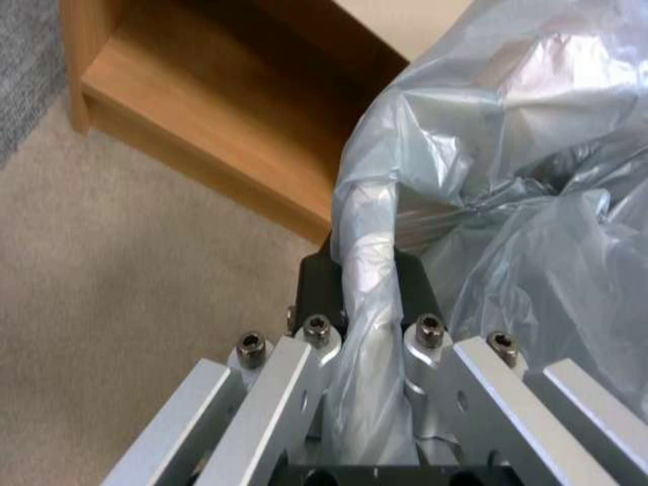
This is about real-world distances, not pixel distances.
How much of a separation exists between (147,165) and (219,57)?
0.530 feet

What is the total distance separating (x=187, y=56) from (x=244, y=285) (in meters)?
0.257

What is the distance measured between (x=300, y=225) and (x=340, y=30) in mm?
297

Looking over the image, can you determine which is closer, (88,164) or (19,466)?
(19,466)

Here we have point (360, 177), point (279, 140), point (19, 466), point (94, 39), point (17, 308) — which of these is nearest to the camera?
point (360, 177)

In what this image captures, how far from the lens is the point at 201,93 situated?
0.454 m

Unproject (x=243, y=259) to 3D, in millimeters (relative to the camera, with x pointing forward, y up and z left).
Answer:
(468, -19, 114)

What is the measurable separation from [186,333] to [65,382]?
11.9 centimetres

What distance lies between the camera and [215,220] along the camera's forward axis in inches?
18.46

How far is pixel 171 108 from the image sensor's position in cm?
42.1

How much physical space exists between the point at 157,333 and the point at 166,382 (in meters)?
0.044

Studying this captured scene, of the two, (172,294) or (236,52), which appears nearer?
(172,294)

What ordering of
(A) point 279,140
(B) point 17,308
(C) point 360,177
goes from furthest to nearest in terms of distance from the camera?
(A) point 279,140
(B) point 17,308
(C) point 360,177

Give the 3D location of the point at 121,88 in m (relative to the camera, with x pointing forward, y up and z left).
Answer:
(0.397, 0.140, 0.246)

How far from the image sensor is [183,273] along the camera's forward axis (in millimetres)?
420

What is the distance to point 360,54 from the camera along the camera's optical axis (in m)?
0.628

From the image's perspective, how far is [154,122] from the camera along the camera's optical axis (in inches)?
15.84

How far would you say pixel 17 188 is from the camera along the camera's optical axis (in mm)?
366

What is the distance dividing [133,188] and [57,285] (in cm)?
12.3

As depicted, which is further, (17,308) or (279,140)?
(279,140)

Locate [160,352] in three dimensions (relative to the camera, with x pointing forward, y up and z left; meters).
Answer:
(0.376, -0.096, 0.187)

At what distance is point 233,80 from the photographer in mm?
492

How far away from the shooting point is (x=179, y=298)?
40.7 cm
